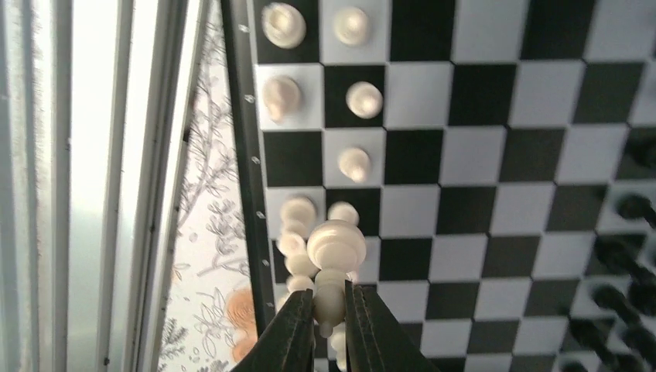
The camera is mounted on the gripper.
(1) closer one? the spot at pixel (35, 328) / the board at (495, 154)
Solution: The board at (495, 154).
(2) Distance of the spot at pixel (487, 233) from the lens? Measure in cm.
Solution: Approx. 19.3 centimetres.
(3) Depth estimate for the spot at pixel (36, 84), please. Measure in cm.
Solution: Approx. 17.4 centimetres.
